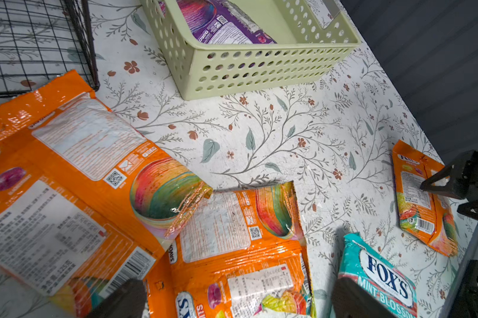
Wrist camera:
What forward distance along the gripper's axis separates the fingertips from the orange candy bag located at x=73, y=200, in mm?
About 59 mm.
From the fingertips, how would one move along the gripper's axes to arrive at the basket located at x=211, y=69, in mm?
25 mm to the left, 86 mm up, 169 mm forward.
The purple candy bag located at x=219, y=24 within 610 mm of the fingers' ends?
Yes.
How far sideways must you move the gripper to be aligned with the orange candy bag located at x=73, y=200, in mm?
118 mm to the left.
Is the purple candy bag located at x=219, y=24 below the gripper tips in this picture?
No.
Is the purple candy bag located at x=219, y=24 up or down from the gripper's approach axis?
Up.
